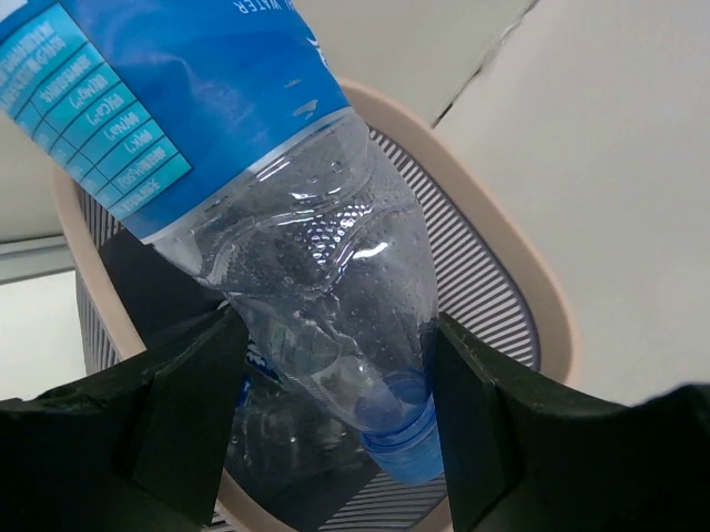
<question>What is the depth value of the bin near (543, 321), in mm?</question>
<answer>276</answer>
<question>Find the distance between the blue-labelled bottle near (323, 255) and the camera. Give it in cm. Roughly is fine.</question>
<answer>12</answer>
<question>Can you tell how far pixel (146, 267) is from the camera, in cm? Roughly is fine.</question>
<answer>31</answer>
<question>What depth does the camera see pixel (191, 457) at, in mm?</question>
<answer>99</answer>
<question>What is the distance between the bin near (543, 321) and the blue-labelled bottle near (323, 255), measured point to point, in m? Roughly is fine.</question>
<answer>0.21</answer>
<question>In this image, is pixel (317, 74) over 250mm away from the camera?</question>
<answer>no</answer>
